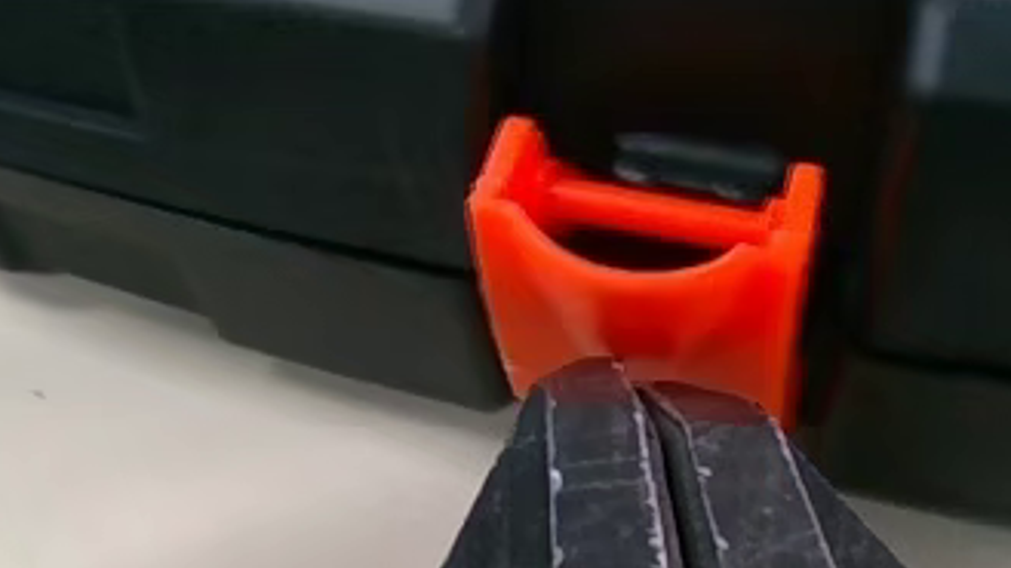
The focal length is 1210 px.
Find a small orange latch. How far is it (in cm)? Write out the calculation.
Location: (717, 323)
Opposite edges: (474, 250), (803, 294)
Span in pixels = sqrt((803 - 474)**2 + (294 - 250)**2) = 332 px
Actual span ~ 2.9 cm
Depth = focal length * actual span / span in pixels = 1210 * 2.9 / 332 = 10.6 cm
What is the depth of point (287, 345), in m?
0.146
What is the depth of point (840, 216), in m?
0.110
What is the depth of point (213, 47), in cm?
11.9
